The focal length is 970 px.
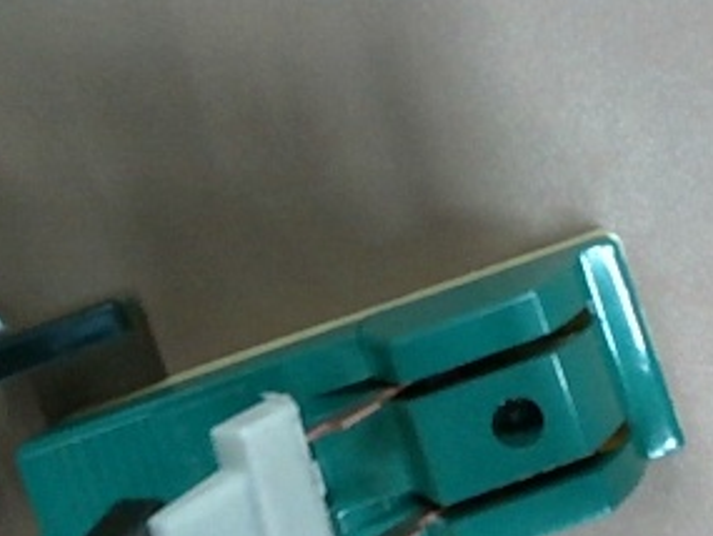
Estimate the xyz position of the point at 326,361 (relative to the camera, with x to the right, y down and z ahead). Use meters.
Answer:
(-0.005, 0.017, 0.183)

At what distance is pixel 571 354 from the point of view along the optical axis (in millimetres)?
167

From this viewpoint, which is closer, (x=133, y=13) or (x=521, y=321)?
(x=521, y=321)

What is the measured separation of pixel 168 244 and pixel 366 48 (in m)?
0.059

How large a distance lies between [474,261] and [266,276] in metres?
0.044

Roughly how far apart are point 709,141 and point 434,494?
0.096 m

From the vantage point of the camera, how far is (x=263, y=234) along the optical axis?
21.3 cm

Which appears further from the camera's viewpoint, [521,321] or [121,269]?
[121,269]

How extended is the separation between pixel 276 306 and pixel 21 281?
0.054m

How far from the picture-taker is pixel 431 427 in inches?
6.52

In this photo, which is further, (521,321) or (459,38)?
(459,38)

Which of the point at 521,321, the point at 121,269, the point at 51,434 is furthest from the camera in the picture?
the point at 121,269

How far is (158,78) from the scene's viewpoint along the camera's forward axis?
0.212 m

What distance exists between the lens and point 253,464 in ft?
0.538

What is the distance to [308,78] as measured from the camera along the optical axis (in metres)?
0.208

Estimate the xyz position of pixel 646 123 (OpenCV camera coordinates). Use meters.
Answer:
(0.063, -0.031, 0.202)

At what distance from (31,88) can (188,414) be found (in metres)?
0.080

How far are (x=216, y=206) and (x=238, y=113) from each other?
20 mm

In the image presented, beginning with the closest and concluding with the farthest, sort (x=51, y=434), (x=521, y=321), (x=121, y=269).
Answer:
(x=521, y=321) → (x=51, y=434) → (x=121, y=269)

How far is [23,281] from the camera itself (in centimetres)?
21.9

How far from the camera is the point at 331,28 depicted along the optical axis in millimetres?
207

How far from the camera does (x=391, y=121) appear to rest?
0.207m

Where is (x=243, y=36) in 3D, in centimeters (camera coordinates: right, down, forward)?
(-2.4, -5.0, 20.9)
